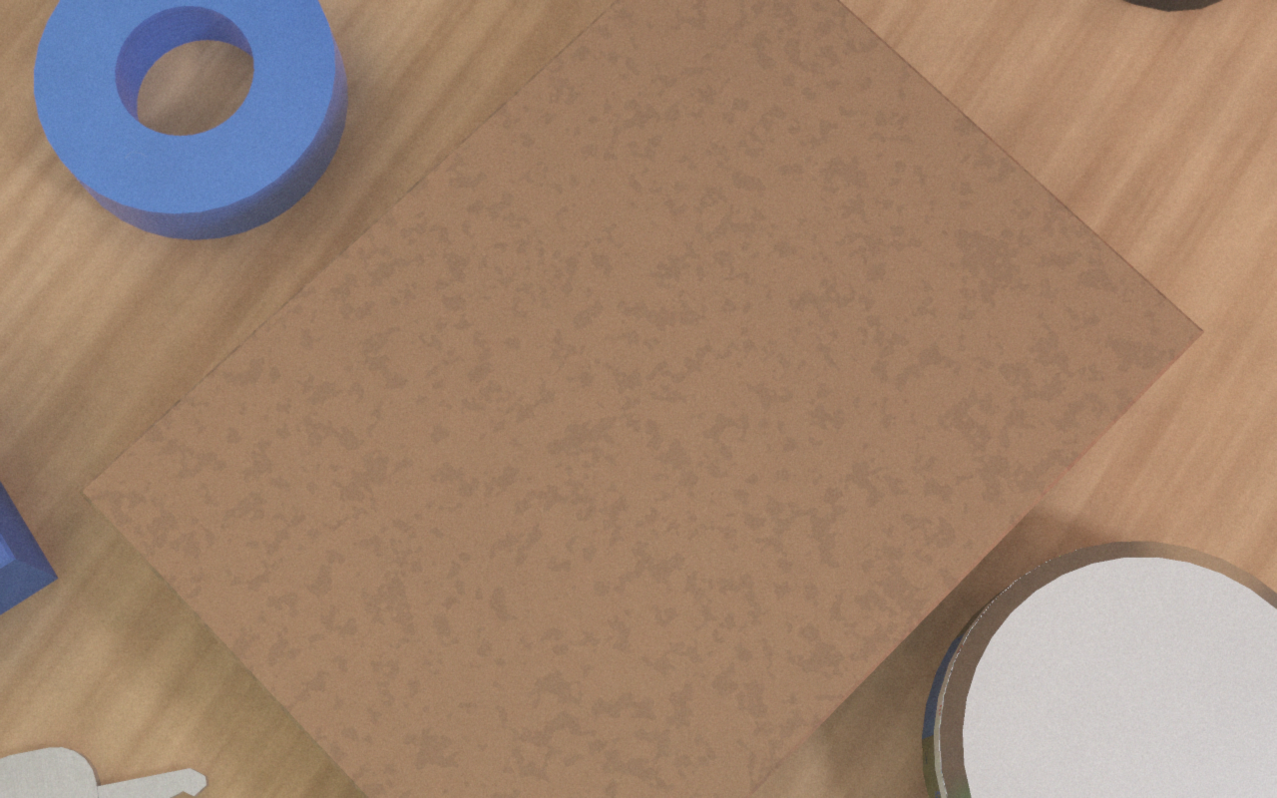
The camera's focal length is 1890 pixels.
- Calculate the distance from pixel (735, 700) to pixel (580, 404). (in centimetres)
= 6.7
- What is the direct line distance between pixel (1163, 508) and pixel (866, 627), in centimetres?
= 9.3
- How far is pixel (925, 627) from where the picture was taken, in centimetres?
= 42.1
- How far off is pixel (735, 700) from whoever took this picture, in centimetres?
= 37.1
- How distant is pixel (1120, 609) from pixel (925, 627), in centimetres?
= 5.0
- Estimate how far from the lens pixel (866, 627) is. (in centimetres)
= 37.4
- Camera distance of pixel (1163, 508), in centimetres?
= 42.7
